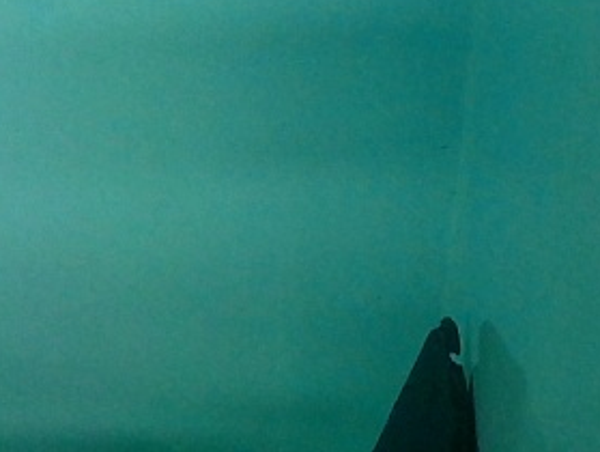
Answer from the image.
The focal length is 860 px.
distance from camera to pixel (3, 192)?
Around 15.7 centimetres.

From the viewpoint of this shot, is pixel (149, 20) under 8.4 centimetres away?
Nope.

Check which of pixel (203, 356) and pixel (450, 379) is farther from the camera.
Pixel (203, 356).

